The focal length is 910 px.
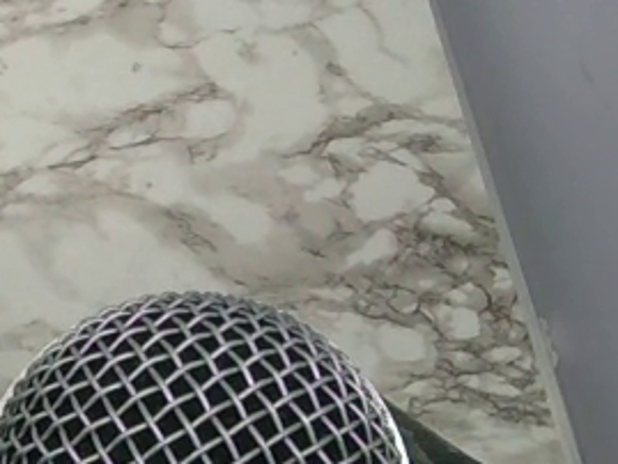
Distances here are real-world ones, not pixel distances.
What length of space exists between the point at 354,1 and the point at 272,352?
58.1 cm

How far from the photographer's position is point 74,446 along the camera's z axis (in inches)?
4.06

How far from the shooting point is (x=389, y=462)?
11.4 centimetres

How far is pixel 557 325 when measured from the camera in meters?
0.620

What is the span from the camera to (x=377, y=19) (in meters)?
0.665

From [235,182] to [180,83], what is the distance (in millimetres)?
77

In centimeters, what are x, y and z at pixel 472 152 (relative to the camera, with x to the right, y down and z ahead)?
(10.8, -5.3, 64.4)

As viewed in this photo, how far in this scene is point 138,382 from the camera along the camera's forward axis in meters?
0.107

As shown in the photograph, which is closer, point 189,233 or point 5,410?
point 5,410

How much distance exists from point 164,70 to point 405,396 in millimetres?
260

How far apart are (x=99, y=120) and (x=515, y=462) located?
333 mm

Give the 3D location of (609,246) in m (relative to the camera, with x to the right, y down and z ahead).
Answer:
(0.183, 0.010, 0.593)

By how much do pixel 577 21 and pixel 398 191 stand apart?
5.91 inches

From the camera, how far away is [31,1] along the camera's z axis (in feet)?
1.921

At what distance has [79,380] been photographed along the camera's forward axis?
0.108 m

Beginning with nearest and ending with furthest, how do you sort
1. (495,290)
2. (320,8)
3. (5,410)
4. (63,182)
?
(5,410) → (63,182) → (495,290) → (320,8)

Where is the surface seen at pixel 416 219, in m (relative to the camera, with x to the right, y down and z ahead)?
(0.068, -0.007, 0.610)

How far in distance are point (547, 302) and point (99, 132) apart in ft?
1.030

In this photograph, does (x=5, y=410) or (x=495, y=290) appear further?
(x=495, y=290)

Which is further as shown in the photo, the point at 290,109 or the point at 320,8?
the point at 320,8

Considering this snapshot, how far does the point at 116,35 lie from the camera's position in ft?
1.951

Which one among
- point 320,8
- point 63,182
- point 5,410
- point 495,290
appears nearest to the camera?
point 5,410

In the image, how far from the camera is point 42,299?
511mm
